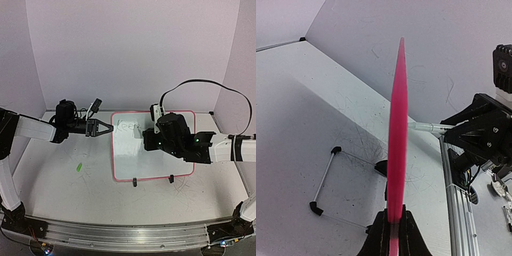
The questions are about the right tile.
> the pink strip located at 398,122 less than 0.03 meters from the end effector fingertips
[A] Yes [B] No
[B] No
